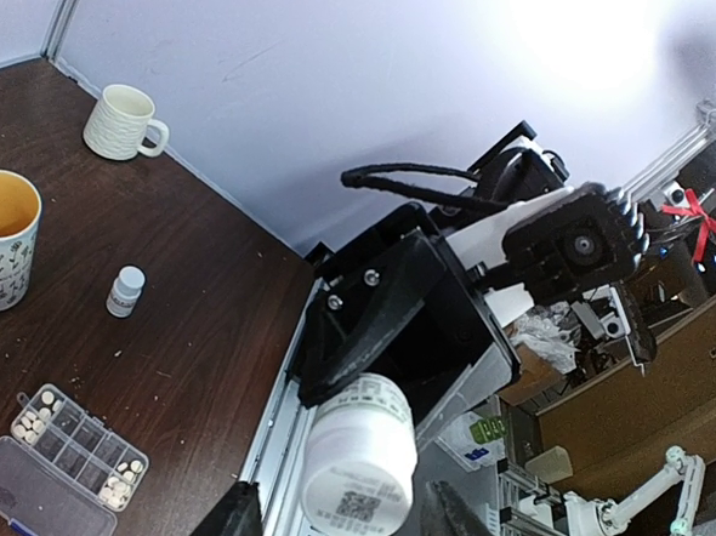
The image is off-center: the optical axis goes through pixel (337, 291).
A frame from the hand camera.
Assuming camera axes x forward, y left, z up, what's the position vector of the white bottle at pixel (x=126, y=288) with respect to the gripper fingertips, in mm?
(301, 226, 56)

